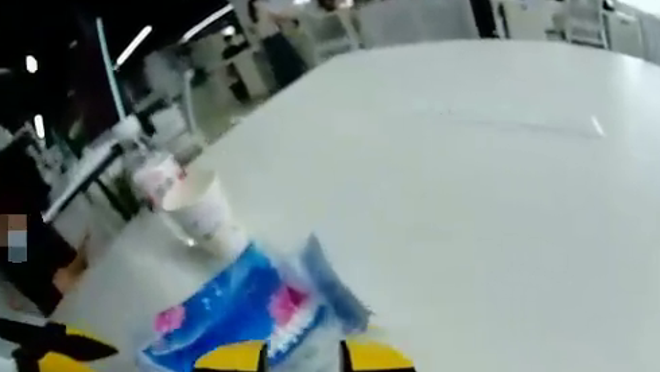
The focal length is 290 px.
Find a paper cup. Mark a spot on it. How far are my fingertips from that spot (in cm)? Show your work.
Where the fingertips would meet: at (317, 330), depth ~ 12.8 cm
Paper cup: at (195, 204), depth ~ 25.9 cm
Ahead = object depth - fingertip depth = 25.9 - 12.8 = 13.1 cm
Right of the fingertips ~ -10.3 cm
Down from the fingertips ~ -6.5 cm
Total distance = sqrt(ahead**2 + right**2 + down**2) = sqrt(13.1**2 + (-10.3)**2 + (-6.5)**2) = 17.9 cm
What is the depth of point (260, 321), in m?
0.20
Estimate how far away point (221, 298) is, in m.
0.20
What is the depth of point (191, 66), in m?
4.04
